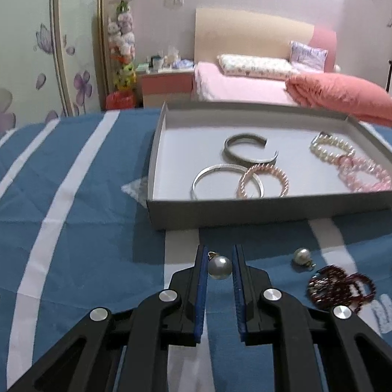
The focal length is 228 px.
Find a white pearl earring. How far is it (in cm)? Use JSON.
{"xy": [219, 268], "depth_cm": 11.5}
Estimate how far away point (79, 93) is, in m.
1.31
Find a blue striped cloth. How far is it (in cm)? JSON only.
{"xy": [73, 213], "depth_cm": 18.3}
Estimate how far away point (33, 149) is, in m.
0.26
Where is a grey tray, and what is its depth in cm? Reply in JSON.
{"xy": [279, 209], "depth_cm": 17.9}
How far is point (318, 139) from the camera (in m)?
0.30
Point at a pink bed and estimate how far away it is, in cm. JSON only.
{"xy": [239, 84], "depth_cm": 144.9}
